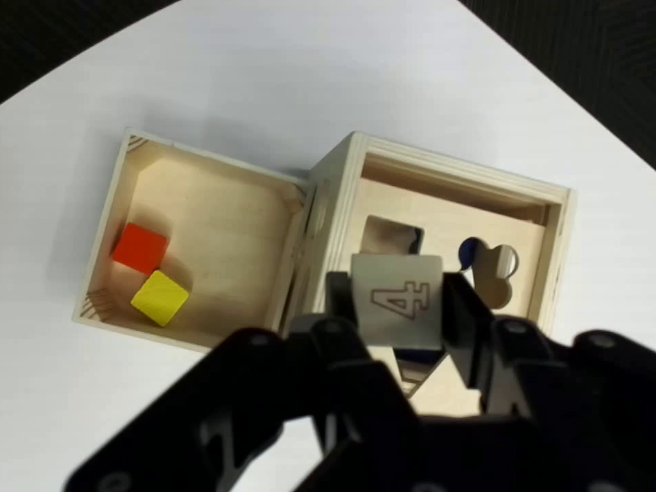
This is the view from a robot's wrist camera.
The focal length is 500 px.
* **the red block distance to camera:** 13.9 inches
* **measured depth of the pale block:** 6.4 inches
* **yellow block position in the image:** 160,298
